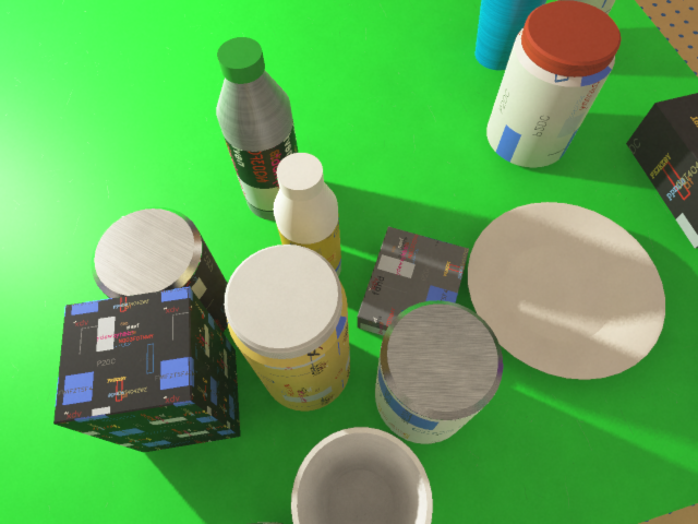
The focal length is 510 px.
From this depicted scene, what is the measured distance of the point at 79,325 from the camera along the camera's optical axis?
297 mm

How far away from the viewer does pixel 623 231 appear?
44.5 cm

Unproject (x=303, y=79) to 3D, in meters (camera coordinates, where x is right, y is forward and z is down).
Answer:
(-0.049, 0.561, -0.200)

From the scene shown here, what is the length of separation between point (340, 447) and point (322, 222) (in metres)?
0.15

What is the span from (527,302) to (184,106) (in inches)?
15.67

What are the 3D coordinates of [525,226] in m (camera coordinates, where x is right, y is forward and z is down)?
(0.157, 0.457, -0.032)

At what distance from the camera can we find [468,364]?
0.30 m

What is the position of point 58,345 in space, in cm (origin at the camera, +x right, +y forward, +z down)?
(-24.3, 42.8, 7.0)

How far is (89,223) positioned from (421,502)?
0.38 m

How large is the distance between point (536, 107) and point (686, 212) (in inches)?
6.69

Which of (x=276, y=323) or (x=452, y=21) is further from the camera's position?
(x=452, y=21)

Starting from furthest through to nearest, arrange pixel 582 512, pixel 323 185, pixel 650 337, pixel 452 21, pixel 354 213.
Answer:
pixel 452 21 > pixel 354 213 > pixel 650 337 > pixel 582 512 > pixel 323 185

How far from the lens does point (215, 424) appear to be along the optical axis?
1.107 feet

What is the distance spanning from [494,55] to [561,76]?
160mm

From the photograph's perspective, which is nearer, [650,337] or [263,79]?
[263,79]

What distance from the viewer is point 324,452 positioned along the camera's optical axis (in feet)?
0.98

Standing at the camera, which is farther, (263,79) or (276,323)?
(263,79)

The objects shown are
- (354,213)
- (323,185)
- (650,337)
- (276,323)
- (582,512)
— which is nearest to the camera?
(276,323)

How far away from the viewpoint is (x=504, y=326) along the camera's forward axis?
0.41 metres

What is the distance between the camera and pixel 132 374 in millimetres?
284

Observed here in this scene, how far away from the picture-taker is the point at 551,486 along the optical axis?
374mm

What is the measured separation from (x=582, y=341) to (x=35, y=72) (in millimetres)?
625

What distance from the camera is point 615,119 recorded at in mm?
528
